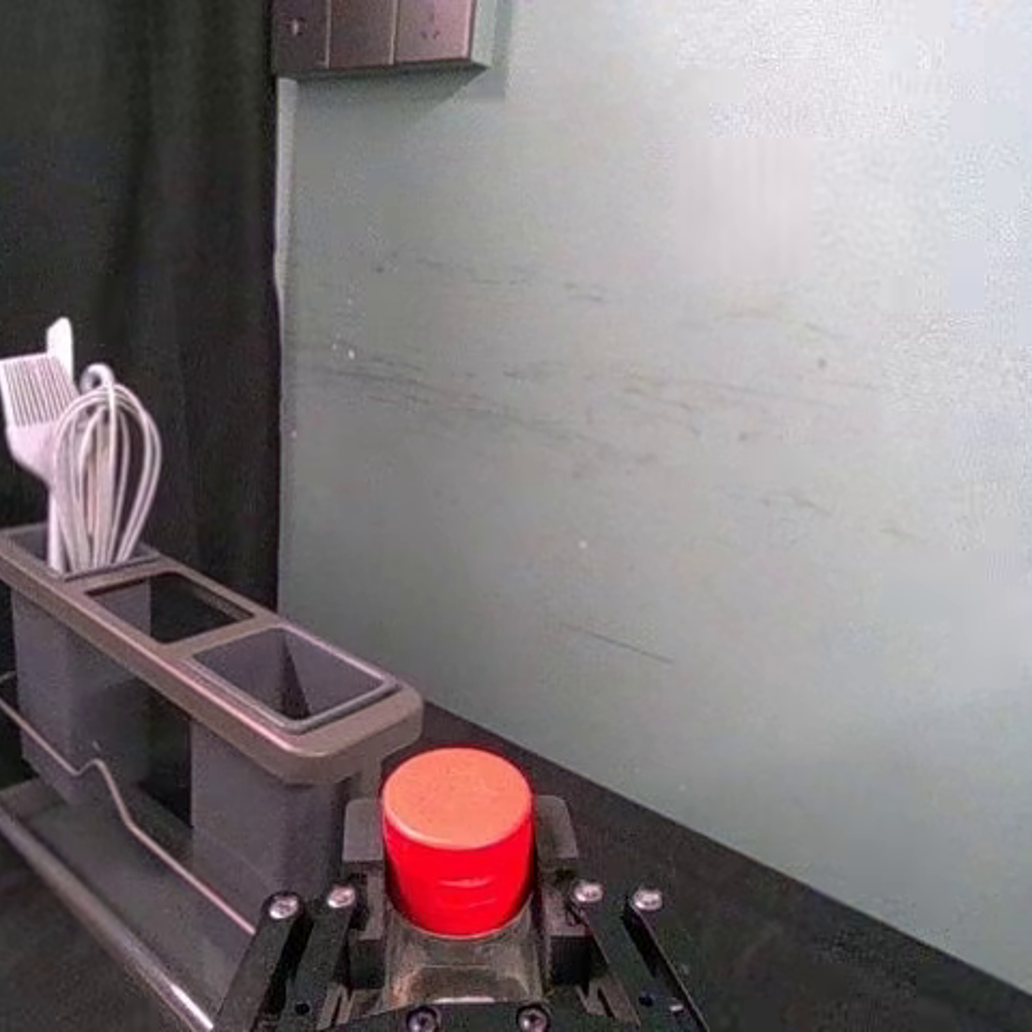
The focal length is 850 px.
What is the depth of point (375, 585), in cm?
102.2
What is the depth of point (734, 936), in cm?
41.9
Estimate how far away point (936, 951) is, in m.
0.423
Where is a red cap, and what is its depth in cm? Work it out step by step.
Pixel: (454, 835)
Opposite edges: (383, 841), (534, 841)
Size in the image = 534 − 383 = 151 px
Physical size ≈ 2.4 cm
Depth = focal length × physical size ÷ size in the image = 850 × 2.4 ÷ 151 = 13.5 cm
